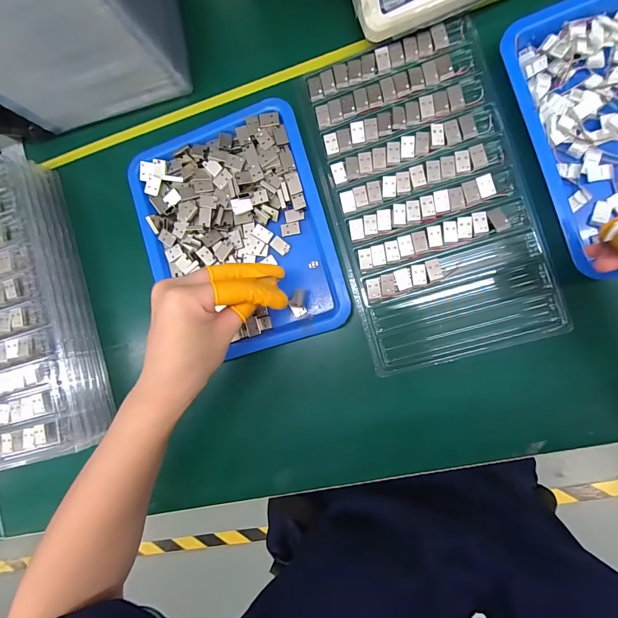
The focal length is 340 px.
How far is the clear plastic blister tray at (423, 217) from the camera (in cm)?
30.3
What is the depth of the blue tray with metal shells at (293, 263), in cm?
32.0
